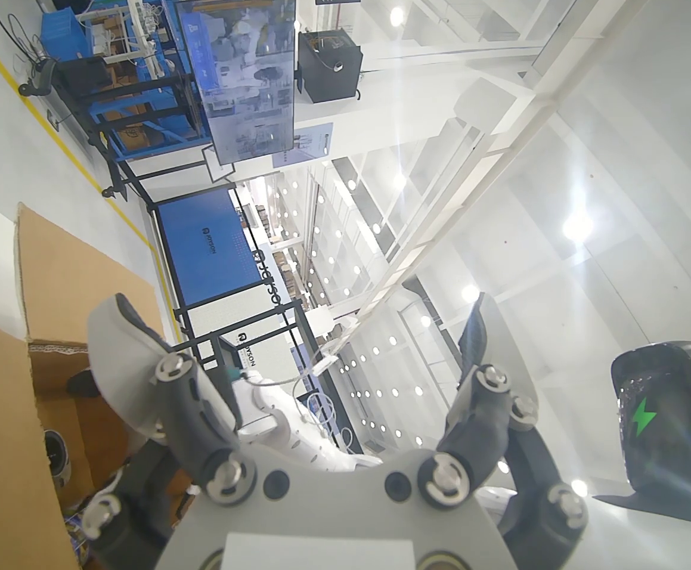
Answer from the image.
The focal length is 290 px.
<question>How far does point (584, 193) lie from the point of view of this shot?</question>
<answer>3.93 m</answer>
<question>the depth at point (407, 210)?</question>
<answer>5.47 m</answer>
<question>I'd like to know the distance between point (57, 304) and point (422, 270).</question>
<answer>6.26 m</answer>
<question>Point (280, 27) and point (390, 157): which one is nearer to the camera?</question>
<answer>point (280, 27)</answer>
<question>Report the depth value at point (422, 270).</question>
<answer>6.19 m</answer>
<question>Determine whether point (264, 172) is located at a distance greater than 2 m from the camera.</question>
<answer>yes</answer>
